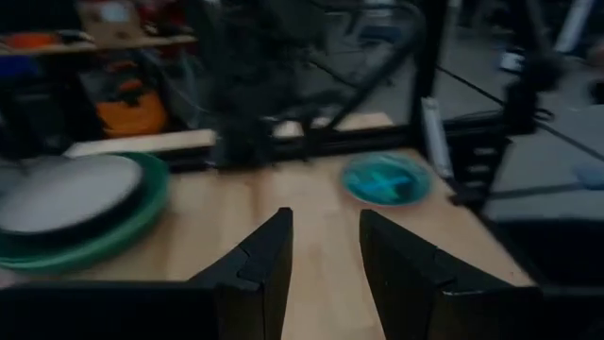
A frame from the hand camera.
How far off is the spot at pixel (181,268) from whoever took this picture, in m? Somewhere near 0.406m.
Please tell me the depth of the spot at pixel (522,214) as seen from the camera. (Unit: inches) That's 65.8in.
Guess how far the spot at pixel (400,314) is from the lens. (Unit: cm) The spot at pixel (400,314) sits about 7.5cm away.
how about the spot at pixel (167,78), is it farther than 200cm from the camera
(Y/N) Y
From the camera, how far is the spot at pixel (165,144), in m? I'd say 0.685m.
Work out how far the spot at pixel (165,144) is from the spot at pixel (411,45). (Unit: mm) ~546mm
